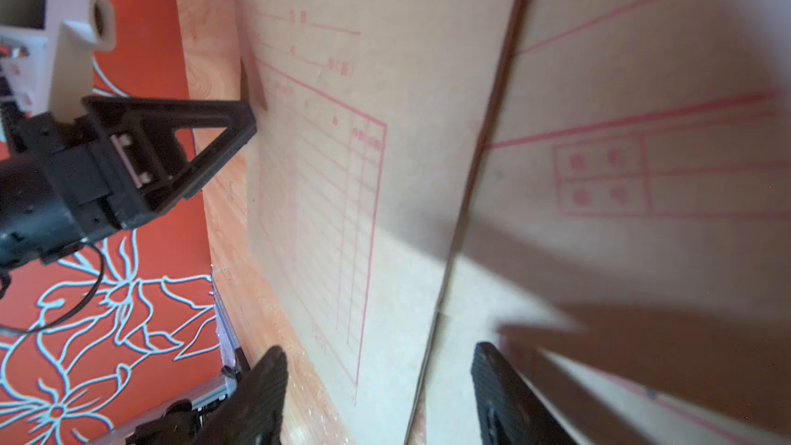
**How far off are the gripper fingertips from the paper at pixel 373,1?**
about 11cm

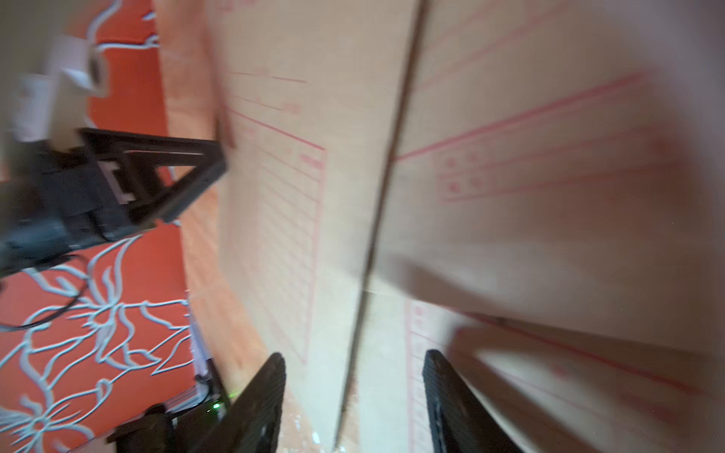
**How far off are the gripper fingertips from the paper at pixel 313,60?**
about 12cm

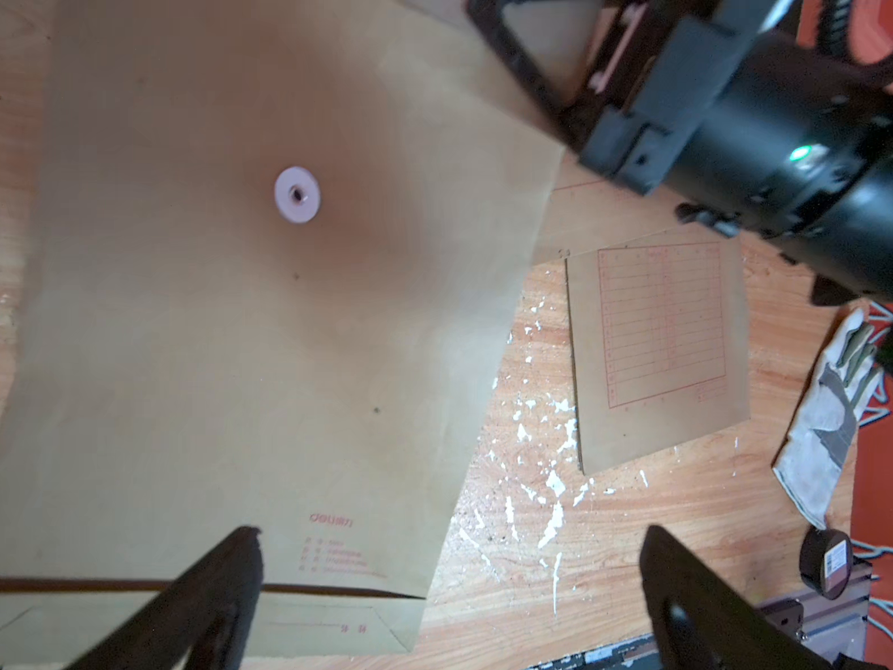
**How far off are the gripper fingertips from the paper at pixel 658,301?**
about 35cm

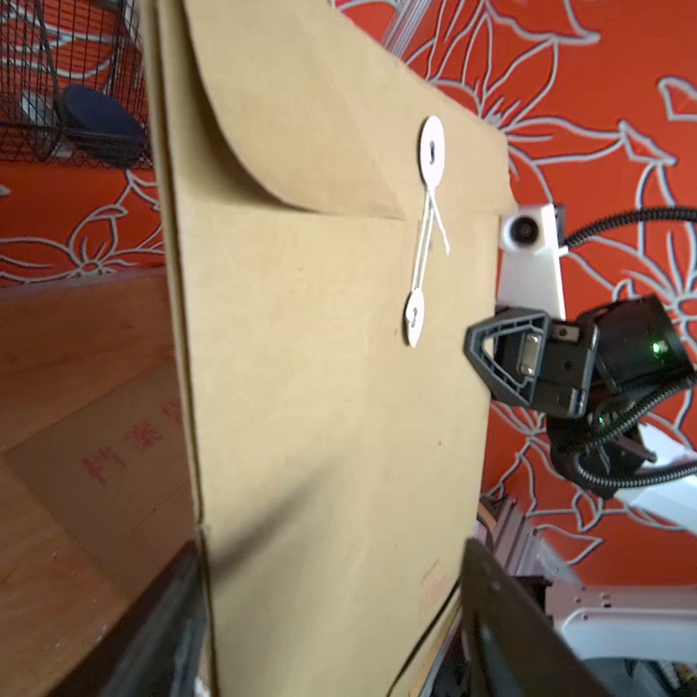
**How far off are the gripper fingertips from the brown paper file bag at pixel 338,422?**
about 5cm

